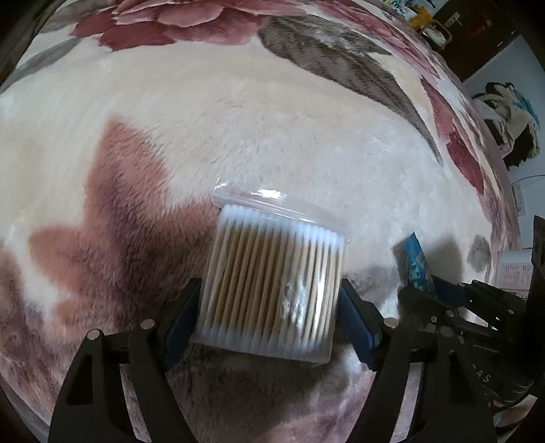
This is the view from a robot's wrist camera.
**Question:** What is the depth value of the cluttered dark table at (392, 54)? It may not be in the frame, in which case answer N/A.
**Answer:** N/A

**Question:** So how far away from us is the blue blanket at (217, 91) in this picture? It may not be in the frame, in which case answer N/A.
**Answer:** N/A

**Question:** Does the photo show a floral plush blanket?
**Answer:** Yes

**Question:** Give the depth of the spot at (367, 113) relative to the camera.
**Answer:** ~150 mm

